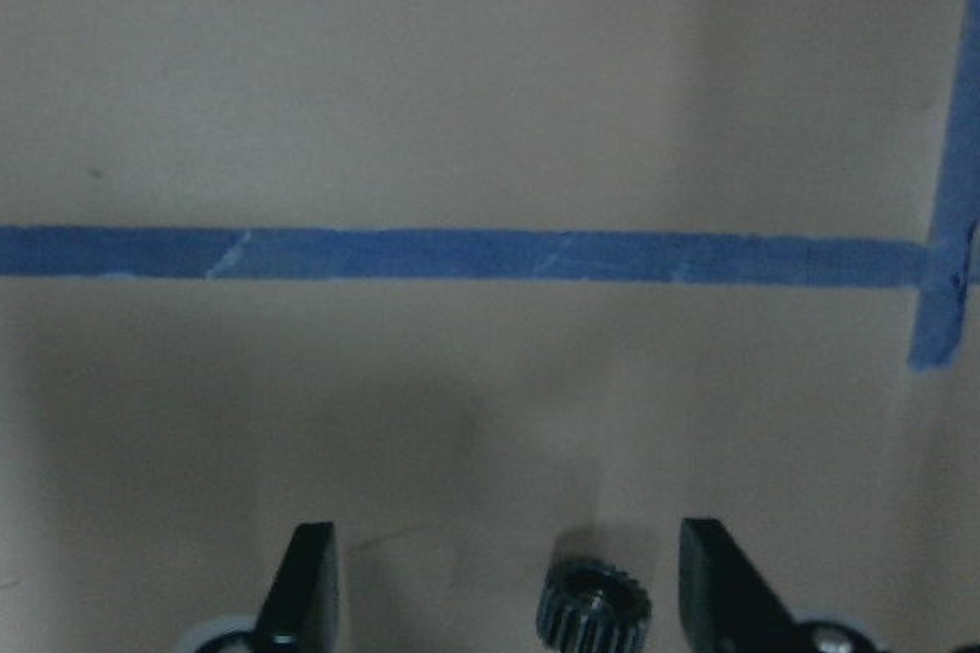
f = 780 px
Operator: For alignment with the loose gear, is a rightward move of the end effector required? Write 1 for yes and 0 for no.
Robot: 1
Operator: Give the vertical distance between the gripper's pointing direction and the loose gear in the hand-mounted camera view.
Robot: down 1 cm
